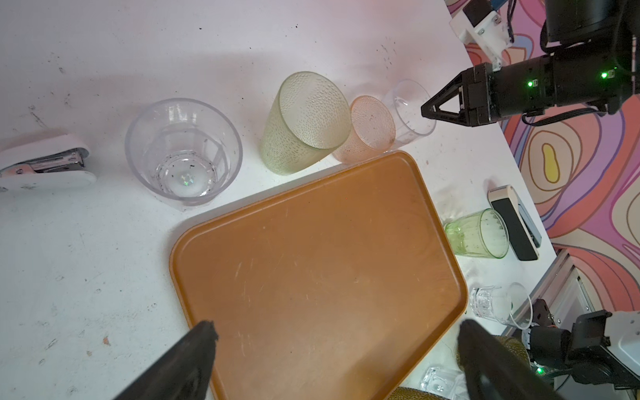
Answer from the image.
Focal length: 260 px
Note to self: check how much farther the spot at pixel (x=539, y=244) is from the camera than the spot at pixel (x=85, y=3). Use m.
roughly 0.236 meters

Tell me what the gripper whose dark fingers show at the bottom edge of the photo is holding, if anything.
It isn't holding anything that can be seen; its blurry fingers are apart with the tray in view between them.

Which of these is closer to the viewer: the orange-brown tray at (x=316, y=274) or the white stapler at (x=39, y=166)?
the white stapler

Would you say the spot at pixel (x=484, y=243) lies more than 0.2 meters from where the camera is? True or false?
true

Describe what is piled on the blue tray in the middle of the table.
The tray is orange-brown rather than blue, and nothing is piled on the part of it that's visible.

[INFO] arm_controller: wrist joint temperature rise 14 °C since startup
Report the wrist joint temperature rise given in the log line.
14 °C

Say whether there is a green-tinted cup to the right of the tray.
Yes, a green-tinted cup lies to the right of the tray.

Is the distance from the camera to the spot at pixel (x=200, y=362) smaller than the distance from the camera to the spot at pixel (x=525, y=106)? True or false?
true

